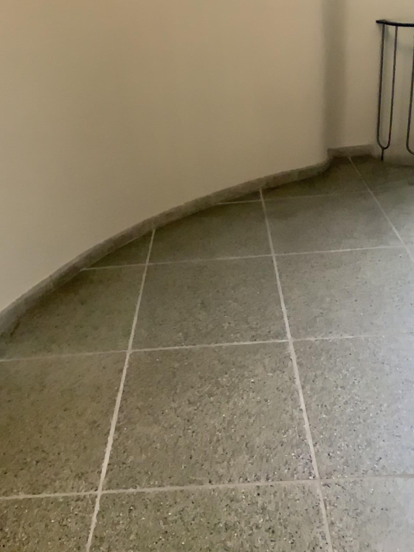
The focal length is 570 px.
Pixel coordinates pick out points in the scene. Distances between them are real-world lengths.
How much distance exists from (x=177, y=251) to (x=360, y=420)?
1.49 metres

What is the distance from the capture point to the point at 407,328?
2.33 meters

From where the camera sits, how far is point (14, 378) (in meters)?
2.30

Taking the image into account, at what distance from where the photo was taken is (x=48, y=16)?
249cm

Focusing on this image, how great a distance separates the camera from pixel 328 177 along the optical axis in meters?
3.82

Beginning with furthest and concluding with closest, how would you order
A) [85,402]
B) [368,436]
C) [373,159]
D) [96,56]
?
[373,159] > [96,56] > [85,402] > [368,436]

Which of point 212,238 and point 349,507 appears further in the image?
point 212,238

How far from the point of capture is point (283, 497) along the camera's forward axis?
170 cm

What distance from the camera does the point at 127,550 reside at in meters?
1.61

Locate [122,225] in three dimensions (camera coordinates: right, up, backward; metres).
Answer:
(-0.48, 0.29, -3.22)

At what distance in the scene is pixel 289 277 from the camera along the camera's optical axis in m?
2.76

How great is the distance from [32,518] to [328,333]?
130 cm

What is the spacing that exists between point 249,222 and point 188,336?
112 cm

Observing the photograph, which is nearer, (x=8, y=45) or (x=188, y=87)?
(x=8, y=45)

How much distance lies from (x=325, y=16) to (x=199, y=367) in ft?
8.39

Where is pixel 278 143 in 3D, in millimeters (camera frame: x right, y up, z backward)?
(469, 872, -3677)

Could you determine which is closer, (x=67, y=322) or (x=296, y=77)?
(x=67, y=322)

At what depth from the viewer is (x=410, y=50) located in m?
3.70

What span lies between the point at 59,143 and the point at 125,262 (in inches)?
28.0

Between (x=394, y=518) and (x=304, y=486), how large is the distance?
0.86ft

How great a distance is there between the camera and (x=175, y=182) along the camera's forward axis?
340cm

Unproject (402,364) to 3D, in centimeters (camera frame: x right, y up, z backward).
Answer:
(74, -34, -214)

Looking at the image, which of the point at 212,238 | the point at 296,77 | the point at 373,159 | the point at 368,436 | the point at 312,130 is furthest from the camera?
the point at 373,159
